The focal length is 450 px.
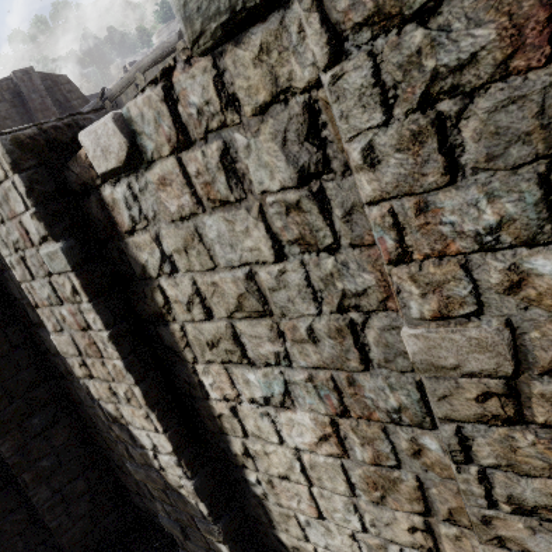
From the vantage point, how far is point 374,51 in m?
2.02

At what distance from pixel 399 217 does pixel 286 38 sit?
1.19 meters

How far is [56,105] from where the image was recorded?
25.9 meters

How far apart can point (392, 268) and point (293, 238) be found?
902mm

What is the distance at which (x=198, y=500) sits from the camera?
16.0 ft

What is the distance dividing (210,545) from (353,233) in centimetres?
462

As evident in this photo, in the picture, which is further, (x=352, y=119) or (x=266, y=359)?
(x=266, y=359)

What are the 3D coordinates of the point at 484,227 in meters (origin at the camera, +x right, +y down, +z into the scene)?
(0.89, -0.20, 2.11)

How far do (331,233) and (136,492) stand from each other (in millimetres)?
6329

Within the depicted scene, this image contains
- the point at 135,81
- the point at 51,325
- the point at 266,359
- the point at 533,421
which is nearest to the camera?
the point at 533,421

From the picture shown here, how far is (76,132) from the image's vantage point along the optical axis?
14.4 ft

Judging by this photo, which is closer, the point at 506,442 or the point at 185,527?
the point at 506,442

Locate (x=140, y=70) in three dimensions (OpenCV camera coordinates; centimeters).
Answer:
(-466, -691, 1543)

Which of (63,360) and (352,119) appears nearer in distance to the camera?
(352,119)

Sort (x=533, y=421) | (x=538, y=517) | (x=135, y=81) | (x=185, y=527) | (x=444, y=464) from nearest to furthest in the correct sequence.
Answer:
(x=533, y=421) → (x=538, y=517) → (x=444, y=464) → (x=185, y=527) → (x=135, y=81)

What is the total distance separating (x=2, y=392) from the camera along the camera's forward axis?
6.31m

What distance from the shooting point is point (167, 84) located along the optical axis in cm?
311

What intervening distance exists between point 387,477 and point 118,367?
2783 mm

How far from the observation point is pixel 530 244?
2048 mm

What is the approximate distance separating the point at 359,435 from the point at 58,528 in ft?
20.0

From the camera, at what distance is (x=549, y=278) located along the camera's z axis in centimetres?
207

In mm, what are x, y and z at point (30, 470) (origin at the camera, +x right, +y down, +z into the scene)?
(-3966, 3135, 6551)

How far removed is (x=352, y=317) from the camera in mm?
3175
